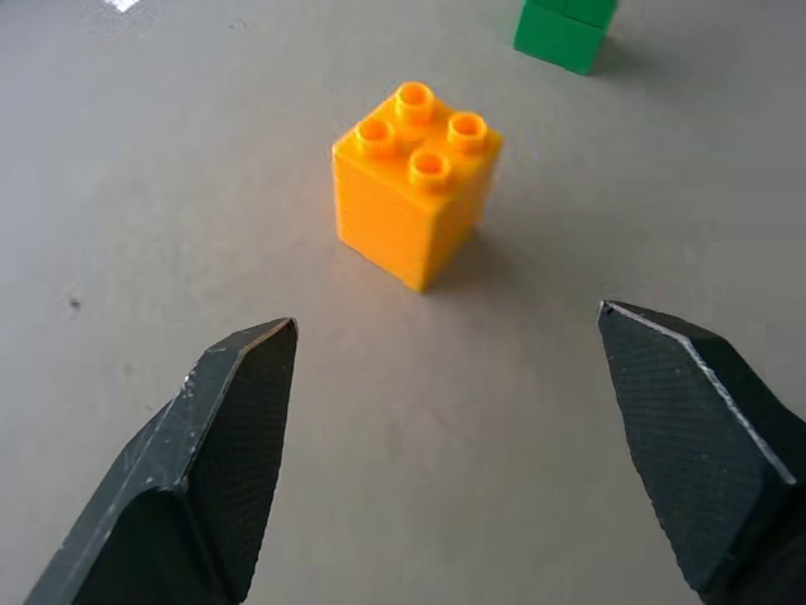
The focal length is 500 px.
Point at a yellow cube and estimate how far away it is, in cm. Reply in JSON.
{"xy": [412, 169], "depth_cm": 11.8}
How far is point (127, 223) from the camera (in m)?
0.151
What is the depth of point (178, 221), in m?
0.152
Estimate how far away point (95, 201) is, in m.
0.155
